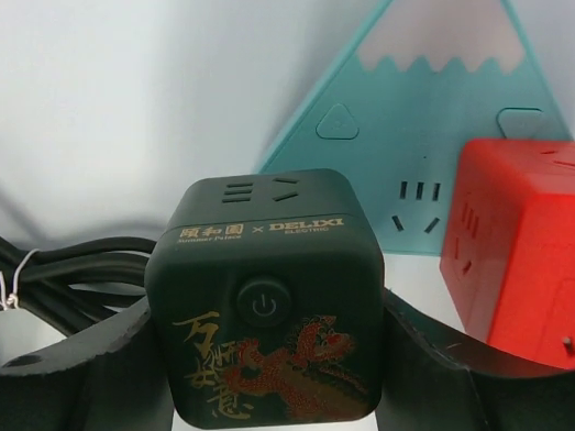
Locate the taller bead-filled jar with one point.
Not in view.
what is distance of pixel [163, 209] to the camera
0.211 m.
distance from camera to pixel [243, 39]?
0.192 m.
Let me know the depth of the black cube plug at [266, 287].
0.100 m.
